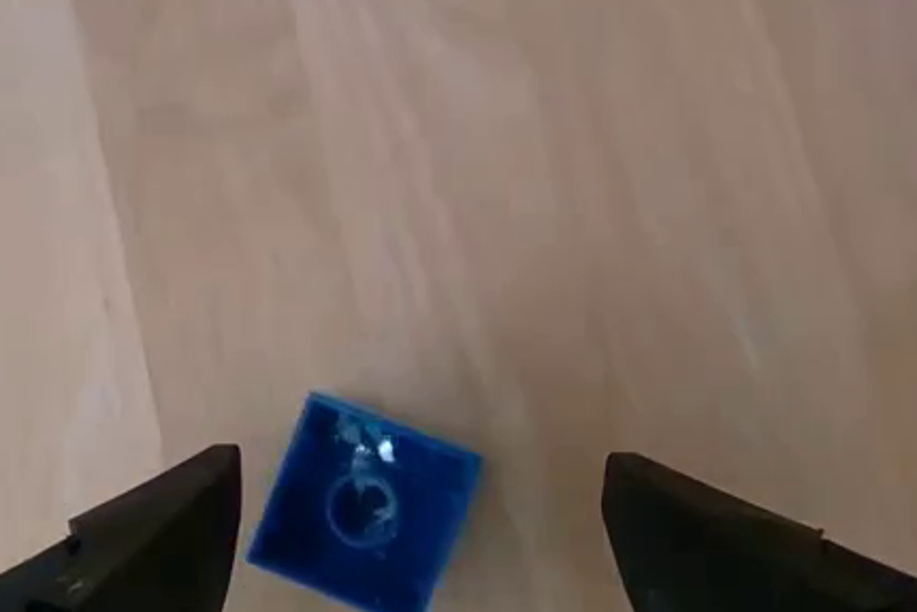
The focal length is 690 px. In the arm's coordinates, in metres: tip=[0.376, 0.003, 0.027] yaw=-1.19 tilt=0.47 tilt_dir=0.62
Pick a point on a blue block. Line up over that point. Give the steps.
Blue block: at (372, 493)
Where the gripper would land: (437, 478)
Error right in the image ≈ -0.013 m
Error up in the image ≈ -0.002 m
Image right, in the arm's axes = (cos(yaw), sin(yaw)) = (cos(-1.19), sin(-1.19)) = (0.372, -0.928)
Image up, in the arm's axes = (-sin(yaw), cos(yaw)) = (0.928, 0.372)
Move = error right * image right + error up * image up = -0.013 * (0.372, -0.928) + (-0.002) * (0.928, 0.372) = (-0.007, 0.011) m
Target = tip + move = (0.376, 0.003) + (-0.007, 0.011) = (0.369, 0.014) m
Distance to move = sqrt((-0.007)^2 + 0.011^2) = 0.013 m
Lined up before moving (within 0.02 m)? 0.013 < 0.02, so yes
